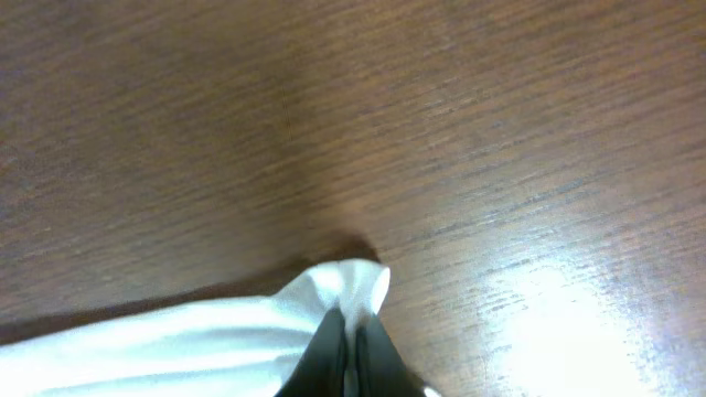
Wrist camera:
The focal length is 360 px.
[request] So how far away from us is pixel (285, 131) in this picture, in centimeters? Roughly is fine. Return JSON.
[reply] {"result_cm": 9}
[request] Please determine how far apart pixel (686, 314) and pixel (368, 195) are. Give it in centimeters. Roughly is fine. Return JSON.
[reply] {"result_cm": 10}
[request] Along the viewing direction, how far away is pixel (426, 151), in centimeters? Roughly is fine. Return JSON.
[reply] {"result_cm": 9}
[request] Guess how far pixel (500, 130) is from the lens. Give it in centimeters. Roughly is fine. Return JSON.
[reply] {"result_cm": 9}
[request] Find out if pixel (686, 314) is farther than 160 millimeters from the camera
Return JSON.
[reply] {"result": false}
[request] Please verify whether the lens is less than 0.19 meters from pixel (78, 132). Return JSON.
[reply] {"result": true}
